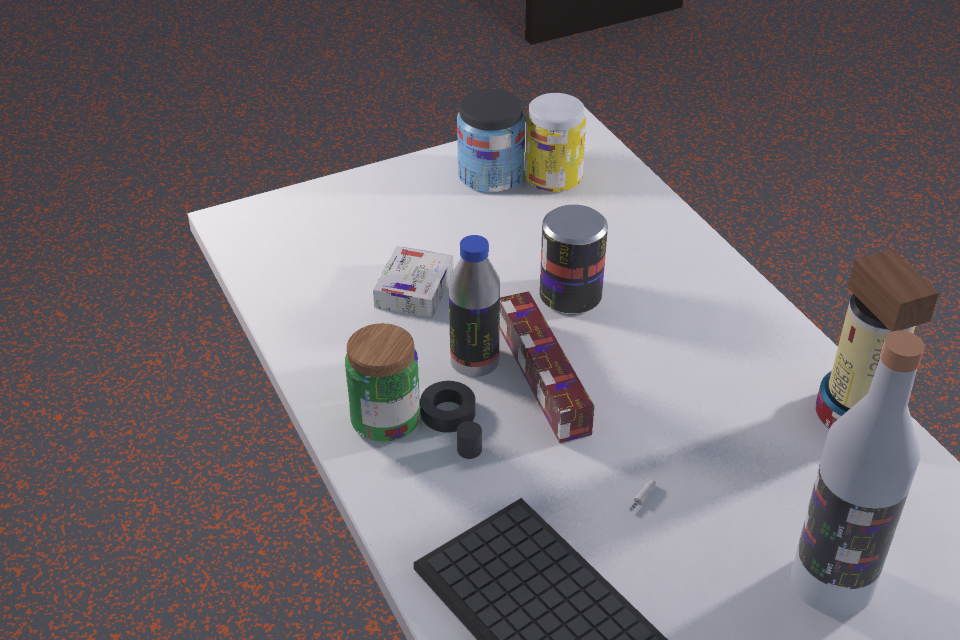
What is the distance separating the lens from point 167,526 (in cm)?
206.0

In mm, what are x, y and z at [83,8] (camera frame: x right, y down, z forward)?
(-1101, -865, 3442)

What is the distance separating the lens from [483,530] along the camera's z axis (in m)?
1.183

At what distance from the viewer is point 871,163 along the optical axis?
2.864m

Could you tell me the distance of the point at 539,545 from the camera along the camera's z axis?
1171 millimetres

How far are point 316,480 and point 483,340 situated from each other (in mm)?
888

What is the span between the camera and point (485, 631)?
3.613 ft

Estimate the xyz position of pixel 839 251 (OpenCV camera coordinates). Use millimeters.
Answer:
(758, -145, 2616)

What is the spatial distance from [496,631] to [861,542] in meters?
0.325

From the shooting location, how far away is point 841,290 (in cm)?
251.9

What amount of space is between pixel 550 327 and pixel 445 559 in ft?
1.196

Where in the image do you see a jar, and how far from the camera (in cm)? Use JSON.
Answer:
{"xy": [555, 142], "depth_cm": 157.2}

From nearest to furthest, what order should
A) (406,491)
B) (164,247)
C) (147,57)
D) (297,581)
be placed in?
(406,491)
(297,581)
(164,247)
(147,57)

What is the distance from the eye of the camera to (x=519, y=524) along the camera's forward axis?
119.3cm

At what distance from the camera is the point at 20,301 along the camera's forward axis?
2495mm

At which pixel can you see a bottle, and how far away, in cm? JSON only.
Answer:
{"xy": [861, 488], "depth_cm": 102.0}

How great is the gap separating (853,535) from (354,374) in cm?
49.7

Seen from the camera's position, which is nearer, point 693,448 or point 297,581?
point 693,448

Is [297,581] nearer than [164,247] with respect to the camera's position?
Yes
